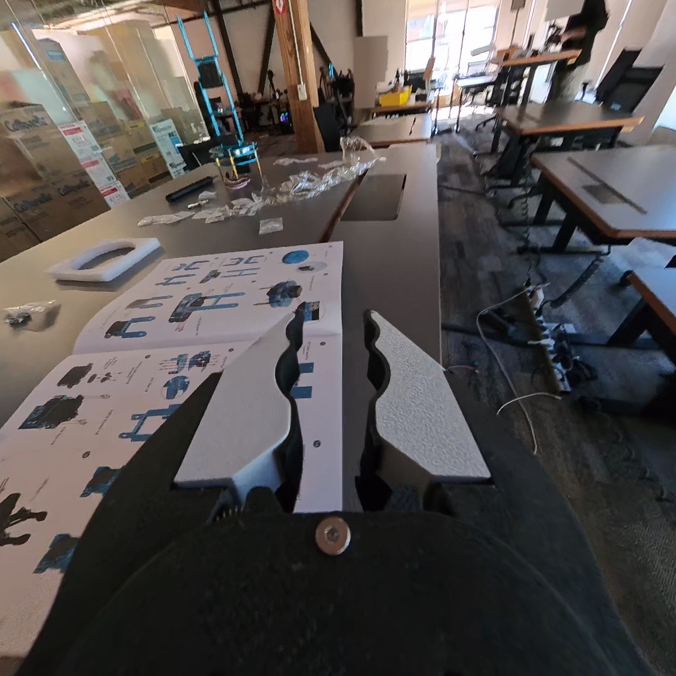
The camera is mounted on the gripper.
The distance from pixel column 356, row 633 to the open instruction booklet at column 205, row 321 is 0.300 m.
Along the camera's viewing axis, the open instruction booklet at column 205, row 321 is 0.298 m out.
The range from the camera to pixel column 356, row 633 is 0.040 m.
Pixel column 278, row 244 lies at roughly 0.442 m from the camera.
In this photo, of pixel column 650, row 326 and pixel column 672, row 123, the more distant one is pixel column 672, row 123.
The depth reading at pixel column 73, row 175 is 2.395 m.
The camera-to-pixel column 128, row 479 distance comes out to 0.063 m.
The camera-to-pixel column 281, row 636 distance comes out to 0.040 m.
